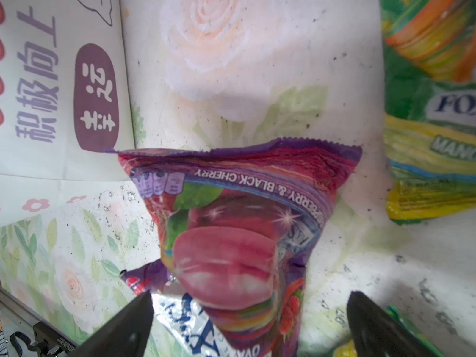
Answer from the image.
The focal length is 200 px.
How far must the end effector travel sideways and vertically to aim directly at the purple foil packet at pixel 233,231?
Left 0.2 in, then up 1.4 in
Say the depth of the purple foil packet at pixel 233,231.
3.3 in
